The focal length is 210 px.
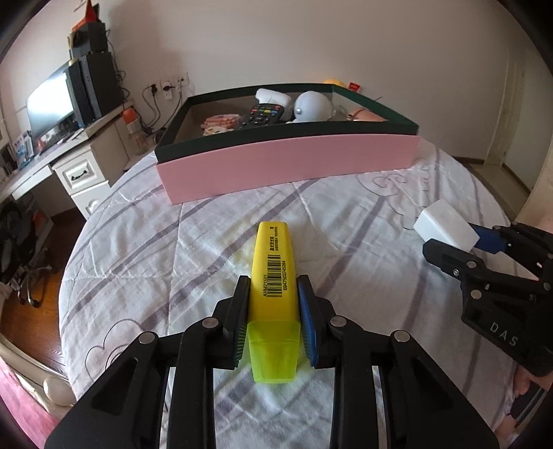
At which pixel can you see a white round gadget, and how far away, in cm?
[312, 105], 19.9 cm

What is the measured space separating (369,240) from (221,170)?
5.27 inches

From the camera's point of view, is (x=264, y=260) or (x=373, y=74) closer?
(x=264, y=260)

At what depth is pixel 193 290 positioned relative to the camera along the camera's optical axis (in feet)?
0.412

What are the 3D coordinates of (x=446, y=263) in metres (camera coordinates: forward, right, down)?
(0.105, 0.117, 0.024)

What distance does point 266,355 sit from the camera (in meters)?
0.085

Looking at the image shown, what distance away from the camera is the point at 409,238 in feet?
0.477

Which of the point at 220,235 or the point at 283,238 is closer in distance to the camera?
the point at 283,238

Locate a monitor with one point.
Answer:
[52,103]

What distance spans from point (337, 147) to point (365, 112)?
106mm

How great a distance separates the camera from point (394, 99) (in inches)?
46.19

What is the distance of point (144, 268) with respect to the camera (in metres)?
0.137

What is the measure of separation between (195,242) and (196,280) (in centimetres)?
3.3

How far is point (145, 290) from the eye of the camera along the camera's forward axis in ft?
0.405

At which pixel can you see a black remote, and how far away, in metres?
(262,115), 0.243 metres

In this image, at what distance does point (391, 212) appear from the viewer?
16.7 cm

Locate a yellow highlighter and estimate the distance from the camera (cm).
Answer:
[273, 272], 11.3 cm

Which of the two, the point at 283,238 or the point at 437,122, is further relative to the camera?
the point at 437,122

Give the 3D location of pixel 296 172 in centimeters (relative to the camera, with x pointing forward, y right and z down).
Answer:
(19.5, 2.3, -5.1)

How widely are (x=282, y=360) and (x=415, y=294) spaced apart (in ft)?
0.320

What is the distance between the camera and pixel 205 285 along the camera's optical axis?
129 mm
